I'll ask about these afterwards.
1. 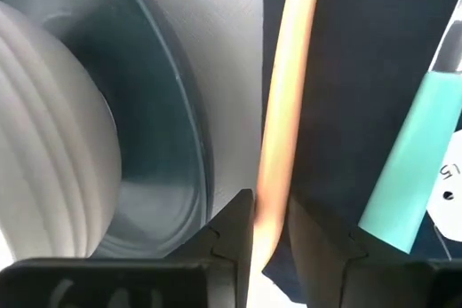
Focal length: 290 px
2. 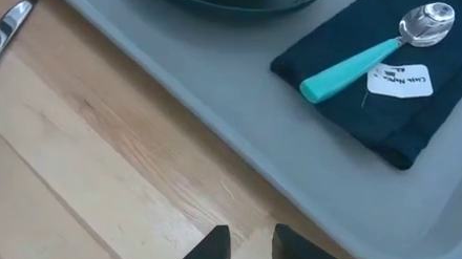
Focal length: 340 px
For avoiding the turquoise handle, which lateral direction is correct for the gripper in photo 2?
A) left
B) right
A
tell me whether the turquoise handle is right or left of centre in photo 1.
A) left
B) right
B
